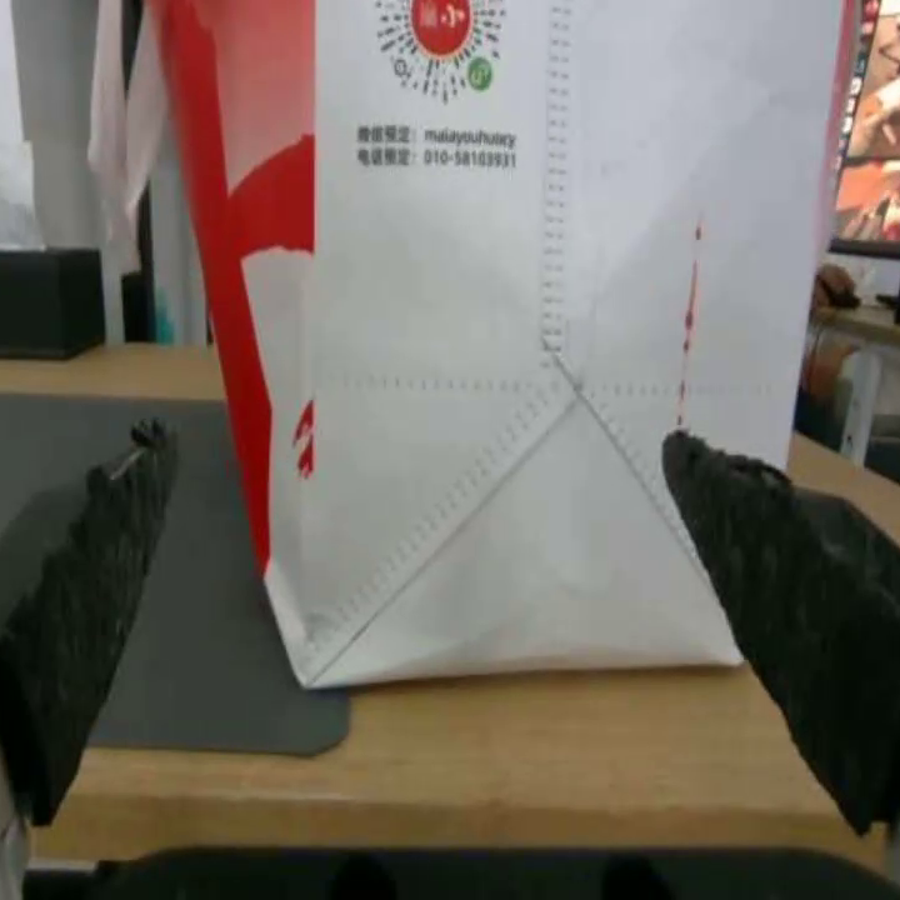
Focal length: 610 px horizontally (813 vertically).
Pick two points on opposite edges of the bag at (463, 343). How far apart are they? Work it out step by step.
True size ~ 23.0 cm
Opposite edges: (216, 343), (803, 343)
Size in pixels = 803 - 216 = 587 px
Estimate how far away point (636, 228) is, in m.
0.215
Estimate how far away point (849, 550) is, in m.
0.084
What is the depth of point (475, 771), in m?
0.208
